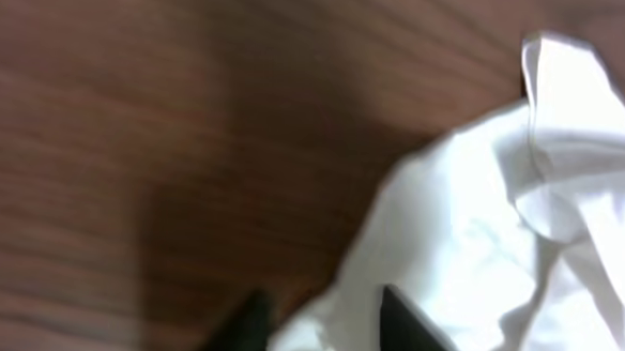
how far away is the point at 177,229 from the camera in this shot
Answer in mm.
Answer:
119mm
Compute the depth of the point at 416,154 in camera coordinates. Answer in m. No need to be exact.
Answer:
0.15m
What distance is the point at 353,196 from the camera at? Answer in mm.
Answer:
139mm
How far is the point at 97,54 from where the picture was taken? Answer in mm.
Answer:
122mm
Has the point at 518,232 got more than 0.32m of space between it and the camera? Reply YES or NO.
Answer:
NO
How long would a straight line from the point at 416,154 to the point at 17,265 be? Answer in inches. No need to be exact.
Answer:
6in
